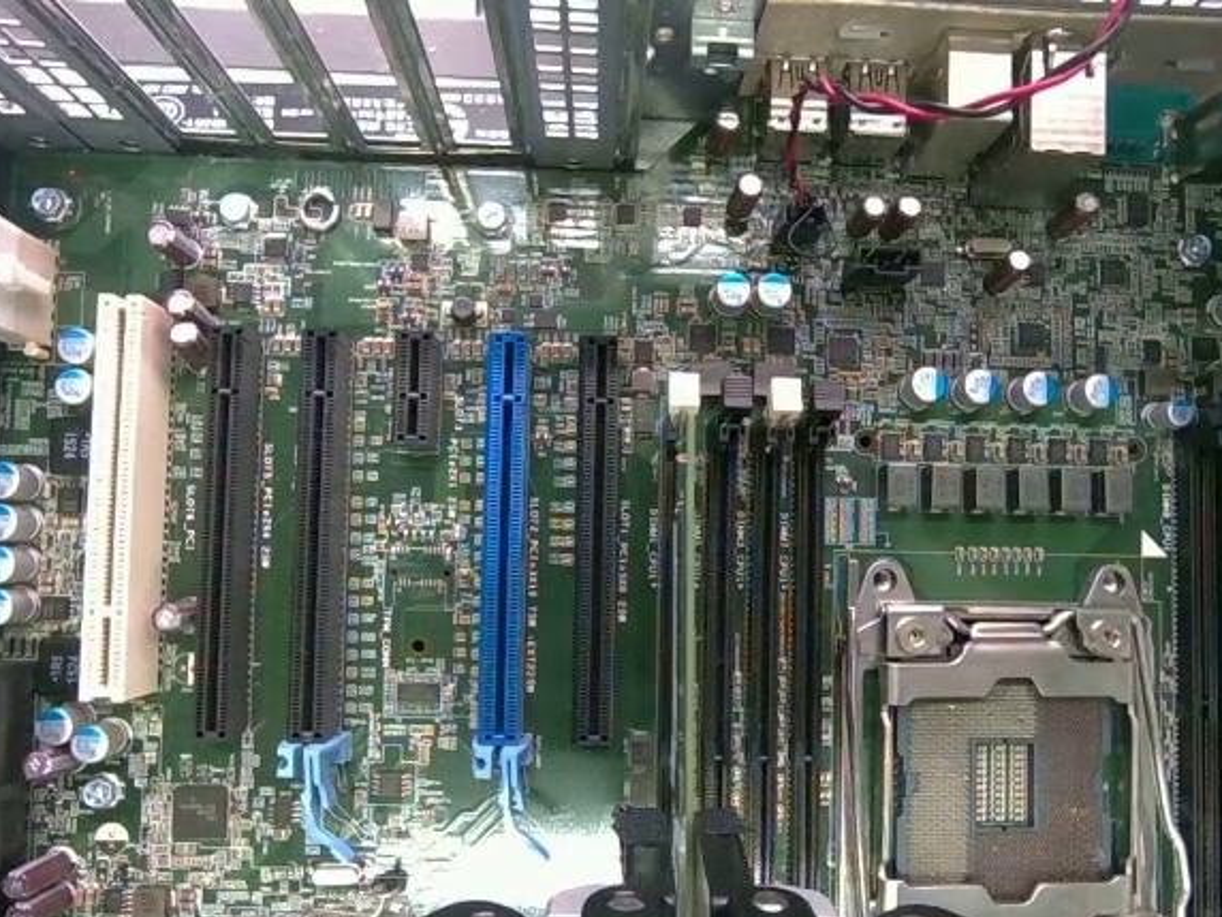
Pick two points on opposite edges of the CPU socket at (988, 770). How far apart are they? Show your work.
Real size ≈ 7.7 cm
Endpoints: (843, 768), (1166, 774)
Size in the image = √((1166 − 843)² + (774 − 768)²) = 323 px
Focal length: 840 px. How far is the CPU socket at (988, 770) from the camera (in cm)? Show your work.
Depth = focal length × real size ÷ size in the image = 840 × 7.7 ÷ 323 = 20.0 cm
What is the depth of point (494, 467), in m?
0.189
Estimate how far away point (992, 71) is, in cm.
17.7
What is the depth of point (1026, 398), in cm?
19.6
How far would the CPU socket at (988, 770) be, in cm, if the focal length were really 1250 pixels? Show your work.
Depth = focal length × real size ÷ size in the image = 1250 × 7.7 ÷ 323 = 29.8 cm
